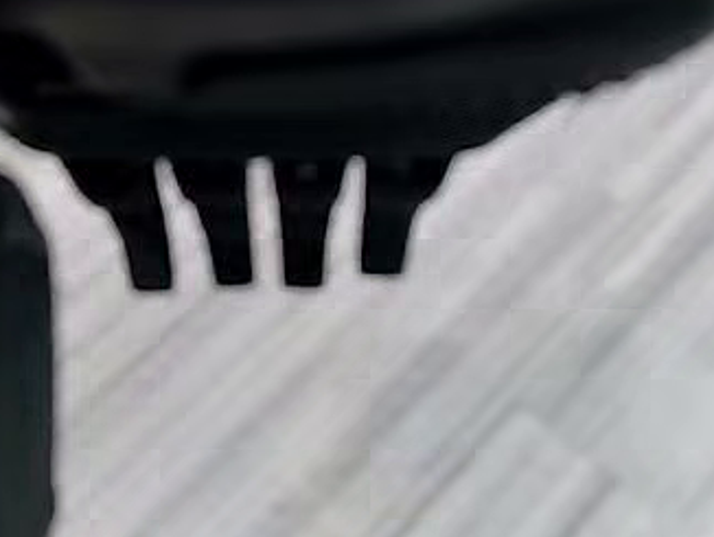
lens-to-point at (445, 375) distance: 66.6cm
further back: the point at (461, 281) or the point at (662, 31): The point at (461, 281)
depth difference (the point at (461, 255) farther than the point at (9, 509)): 65.4cm
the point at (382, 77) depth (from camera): 6.3cm
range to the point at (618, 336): 70.6cm
